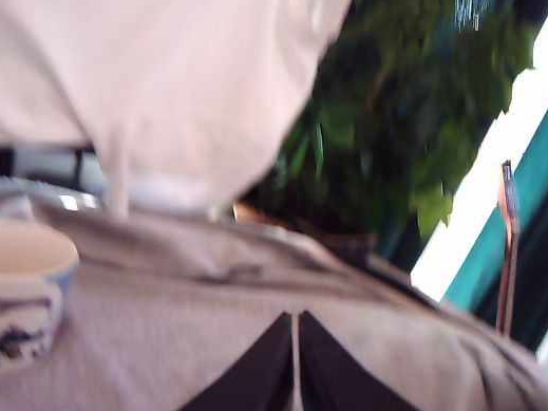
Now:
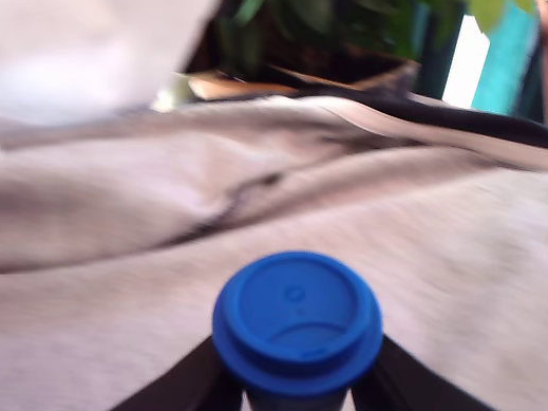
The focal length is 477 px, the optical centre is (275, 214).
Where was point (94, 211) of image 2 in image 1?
[161, 254]
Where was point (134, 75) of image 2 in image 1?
[204, 194]
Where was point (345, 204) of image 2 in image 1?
[293, 296]
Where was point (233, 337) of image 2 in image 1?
on the gripper
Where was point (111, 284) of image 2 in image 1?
[157, 291]
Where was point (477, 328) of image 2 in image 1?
hidden
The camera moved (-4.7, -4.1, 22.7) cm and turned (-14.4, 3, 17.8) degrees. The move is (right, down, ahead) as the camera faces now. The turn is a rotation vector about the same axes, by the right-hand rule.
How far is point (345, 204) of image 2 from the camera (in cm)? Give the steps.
In image 1: (293, 296)
Lens distortion: small
Without the rotation = (293, 296) rotated by (14.4, -3, -17.8) degrees = (274, 172)
Disparity in x = 274 − 345 = -71 px
Pixels from centre = 274 − 275 = -1 px
Depth = (focal length × move right − pixels from centre × move ahead) ÷ disparity = (477 × (-4.7) − (-1) × 22.7) ÷ (-71) = (-2241.9 − (-22.7)) ÷ (-71) = -2219.2 ÷ (-71) = 31.3 cm
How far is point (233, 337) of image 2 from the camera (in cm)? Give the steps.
In image 1: it moves with the camera, so can't triangulate
Depth by eye ≈ 8.4 cm
